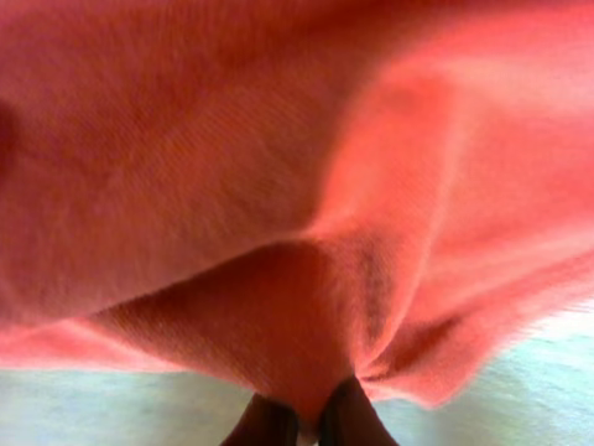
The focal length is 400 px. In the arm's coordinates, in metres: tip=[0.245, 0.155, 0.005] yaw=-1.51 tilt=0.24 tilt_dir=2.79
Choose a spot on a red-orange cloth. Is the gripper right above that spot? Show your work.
Red-orange cloth: at (271, 193)
Going straight down, the gripper lands at: (315, 299)
Error right in the picture ≈ -0.009 m
Error up in the picture ≈ 0.040 m
Picture right, in the arm's axes = (cos(yaw), sin(yaw)) = (cos(-1.51), sin(-1.51)) = (0.061, -0.998)
Picture up, in the arm's axes = (-sin(yaw), cos(yaw)) = (0.998, 0.061)
Move = error right × picture right + error up × picture up = -0.009 × (0.061, -0.998) + 0.040 × (0.998, 0.061) = (0.039, 0.011) m
Goal = tip + move = (0.245, 0.155) + (0.039, 0.011) = (0.284, 0.166) m
Length of the move = √(0.039² + 0.011²) = 0.041 m
Lined up (within 0.02 m)? 0.041 ≥ 0.02, so no
